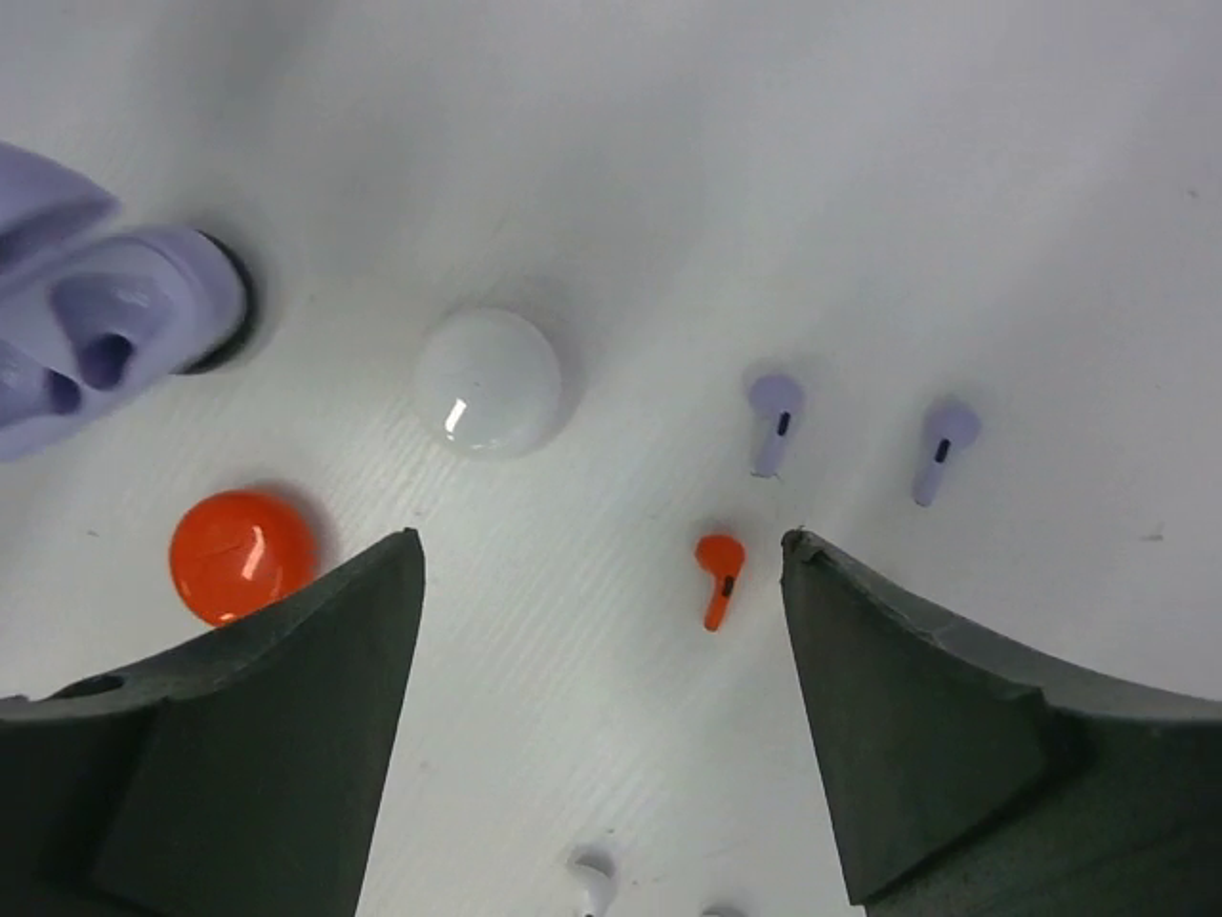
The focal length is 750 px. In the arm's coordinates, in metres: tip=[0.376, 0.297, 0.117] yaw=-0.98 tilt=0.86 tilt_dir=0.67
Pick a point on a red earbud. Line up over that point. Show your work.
Red earbud: pixel (718, 574)
Going straight down, the gripper lands at: (631, 501)
Error right in the image ≈ 0.029 m
Error up in the image ≈ -0.023 m
Image right, in the arm's axes = (cos(yaw), sin(yaw)) = (cos(-0.98), sin(-0.98)) = (0.557, -0.830)
Image up, in the arm's axes = (-sin(yaw), cos(yaw)) = (0.830, 0.557)
Move = error right × image right + error up × image up = 0.029 × (0.557, -0.830) + (-0.023) × (0.830, 0.557) = (-0.003, -0.037) m
New position = tip + move = (0.376, 0.297) + (-0.003, -0.037) = (0.373, 0.260) m
Distance to move = √((-0.003)² + (-0.037)²) = 0.037 m
Lined up before moving (within 0.02 m)? 0.037 ≥ 0.02, so no
